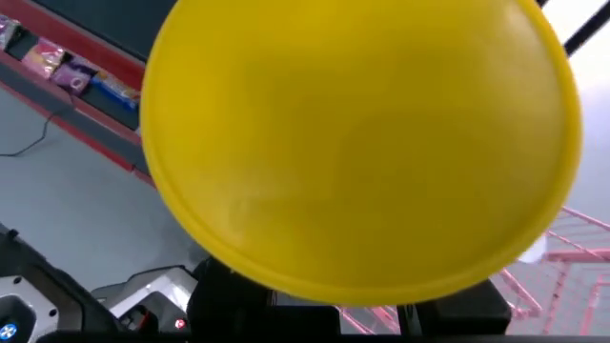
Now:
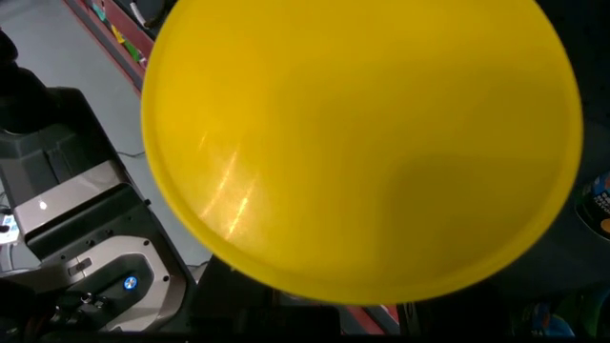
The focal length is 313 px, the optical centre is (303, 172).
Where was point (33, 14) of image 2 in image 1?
out of view
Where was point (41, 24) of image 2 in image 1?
out of view
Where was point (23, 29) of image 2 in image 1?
out of view
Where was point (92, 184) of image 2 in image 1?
out of view
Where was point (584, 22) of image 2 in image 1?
out of view
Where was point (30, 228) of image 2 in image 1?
out of view
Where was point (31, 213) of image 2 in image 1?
out of view
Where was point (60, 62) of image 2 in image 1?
out of view
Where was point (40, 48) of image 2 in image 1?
out of view
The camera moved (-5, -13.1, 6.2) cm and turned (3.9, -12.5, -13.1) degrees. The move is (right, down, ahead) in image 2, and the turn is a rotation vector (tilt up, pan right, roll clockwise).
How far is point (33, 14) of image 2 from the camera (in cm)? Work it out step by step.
Same point in image 1: out of view, so can't triangulate
Depth by eye ≈ 169.6 cm
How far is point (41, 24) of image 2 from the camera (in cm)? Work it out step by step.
Same point in image 1: out of view, so can't triangulate
Depth by eye ≈ 166.6 cm
